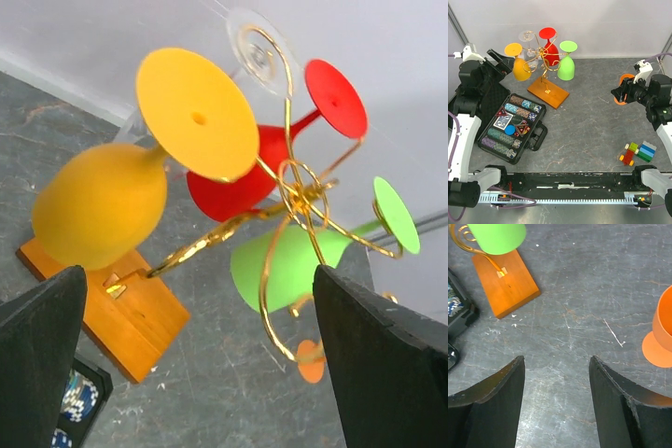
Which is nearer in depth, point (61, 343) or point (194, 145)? point (61, 343)
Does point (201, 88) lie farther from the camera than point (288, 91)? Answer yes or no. no
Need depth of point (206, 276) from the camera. approx. 632 mm
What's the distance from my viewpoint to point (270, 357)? approx. 663 mm
